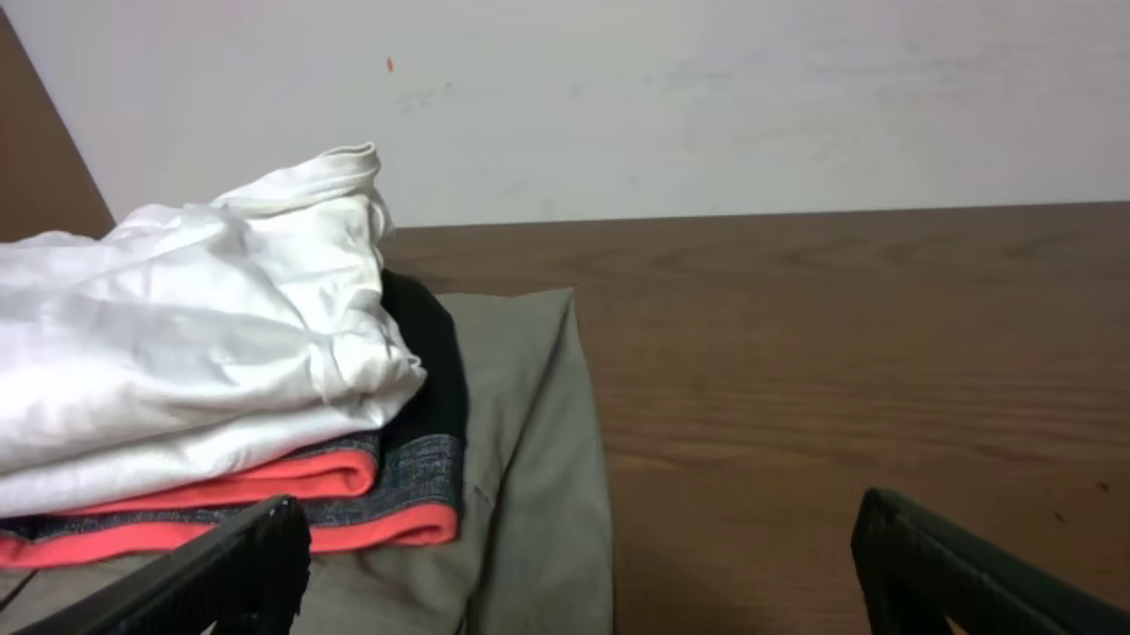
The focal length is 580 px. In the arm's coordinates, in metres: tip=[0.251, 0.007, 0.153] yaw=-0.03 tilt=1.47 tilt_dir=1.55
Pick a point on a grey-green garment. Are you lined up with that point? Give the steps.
Grey-green garment: pixel (519, 579)
Spot straight below the gripper: below the image
Gap right in the image ≈ -0.028 m
Gap up in the image ≈ 0.093 m
Image right, in the arm's axes = (cos(yaw), sin(yaw)) = (cos(-0.03), sin(-0.03)) = (1.000, -0.030)
Image up, in the arm's axes = (-sin(yaw), cos(yaw)) = (0.030, 1.000)
Move = gap right * image right + gap up * image up = -0.028 * (1.000, -0.030) + 0.093 * (0.030, 1.000) = (-0.025, 0.094) m
New position = tip + move = (0.251, 0.007) + (-0.025, 0.094) = (0.226, 0.101) m
Distance to move = sqrt((-0.025)^2 + 0.094^2) = 0.097 m
Lined up (within 0.02 m)? 0.097 >= 0.02, so no
